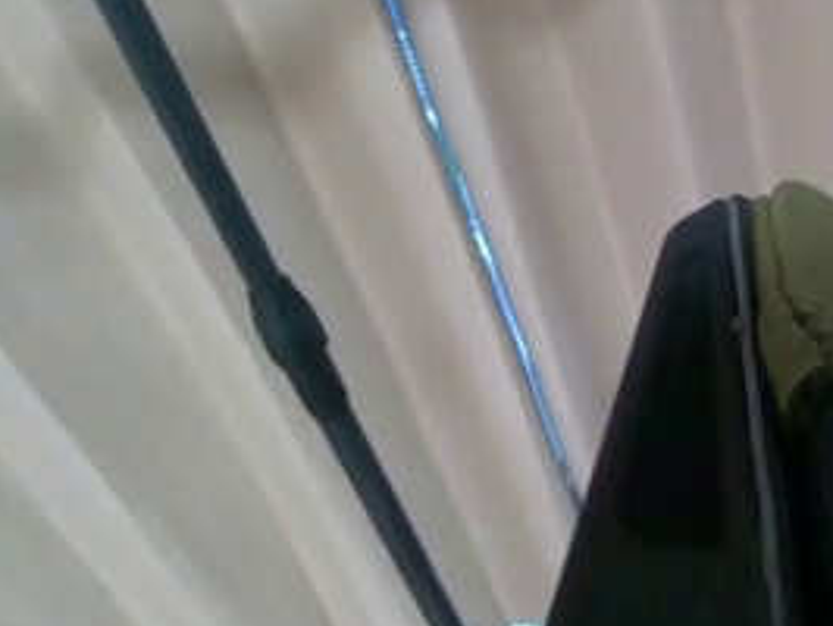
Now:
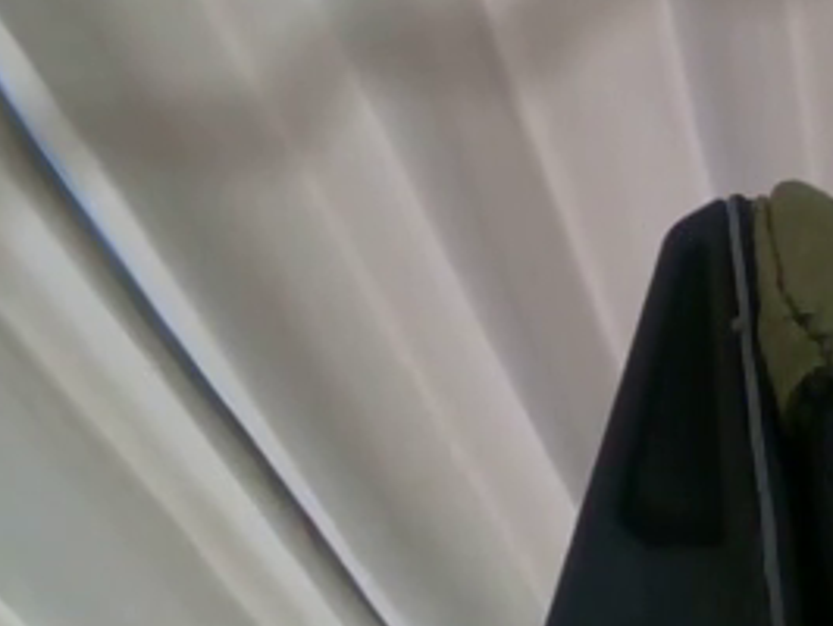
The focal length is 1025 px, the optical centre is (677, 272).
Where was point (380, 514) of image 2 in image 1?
[573, 355]
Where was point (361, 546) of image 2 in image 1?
[557, 380]
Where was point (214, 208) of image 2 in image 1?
[495, 56]
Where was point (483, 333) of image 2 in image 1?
[687, 183]
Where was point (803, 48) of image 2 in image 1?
out of view
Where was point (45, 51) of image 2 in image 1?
out of view
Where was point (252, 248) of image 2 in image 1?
[514, 97]
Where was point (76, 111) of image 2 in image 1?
out of view
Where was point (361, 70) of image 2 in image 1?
out of view
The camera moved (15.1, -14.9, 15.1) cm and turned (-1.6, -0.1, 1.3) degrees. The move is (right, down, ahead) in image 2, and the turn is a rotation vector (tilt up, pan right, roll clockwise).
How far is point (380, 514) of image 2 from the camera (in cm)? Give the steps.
Same point in image 1: (573, 355)
Lens distortion: small
With the camera's turn undone = (573, 355) rotated by (1.6, 0.1, -1.3) degrees = (577, 329)
Parallax in x = 577 − 380 = 197 px
Pixels from centre = 577 − 677 = -100 px
Depth = (focal length × move right − pixels from centre × move ahead) / parallax = (1025 × 15.1 − (-100) × 15.1) / 197 = (15477.5 − (-1510)) / 197 = 16987.5 / 197 = 86.2 cm
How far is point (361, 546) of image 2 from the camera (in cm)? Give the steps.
Same point in image 1: (557, 380)
Lens distortion: small
With the camera's turn undone = (557, 380) rotated by (1.6, 0.1, -1.3) degrees = (561, 354)
Parallax in x = 561 − 361 = 200 px
Pixels from centre = 561 − 677 = -116 px
Depth = (focal length × move right − pixels from centre × move ahead) / parallax = (1025 × 15.1 − (-116) × 15.1) / 200 = (15477.5 − (-1751.6)) / 200 = 17229.1 / 200 = 86.1 cm
